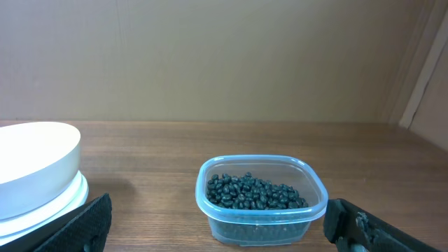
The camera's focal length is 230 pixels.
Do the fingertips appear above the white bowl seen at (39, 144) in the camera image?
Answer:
no
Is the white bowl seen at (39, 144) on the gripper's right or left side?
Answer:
left
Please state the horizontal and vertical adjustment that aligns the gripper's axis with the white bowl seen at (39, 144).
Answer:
left: 11.7 in, down: 4.2 in
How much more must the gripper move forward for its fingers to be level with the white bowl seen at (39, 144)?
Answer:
9.6 in
